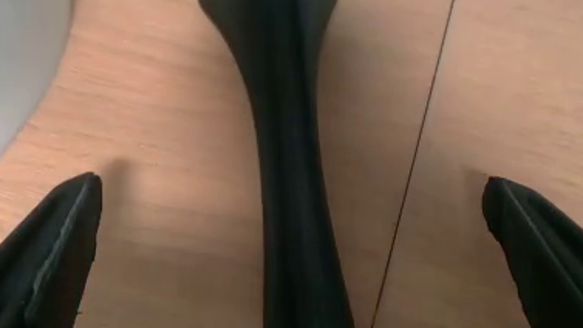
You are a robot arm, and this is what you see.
How much distance separates the camera from the spot at pixel 373,206? A rough figure will do.
-> 6 inches
the camera and the spot at pixel 76,141 more than 4 inches apart?
A) Yes B) No
-> A) Yes
How far away from the viewer does the spot at pixel 357,44 sit?
A) 7 inches B) 11 inches
-> A) 7 inches
Does the gap between the lens and the spot at pixel 557,58 exceed 14 inches?
A) No B) Yes
-> A) No
How far apart, point to point, are the spot at pixel 76,141 and the spot at pixel 217,140?
A) 2 inches B) 3 inches C) 7 inches
-> A) 2 inches
Compute the depth of the spot at pixel 532,42 in camera coordinates.
A) 7 inches B) 2 inches C) 4 inches
-> A) 7 inches
Estimate how far from the lens the spot at pixel 217,140 is.
A) 2 inches B) 6 inches C) 12 inches D) 3 inches
-> B) 6 inches
What's the z-distance of the spot at pixel 521,150 from the camera?
A) 6 inches B) 10 inches
-> A) 6 inches
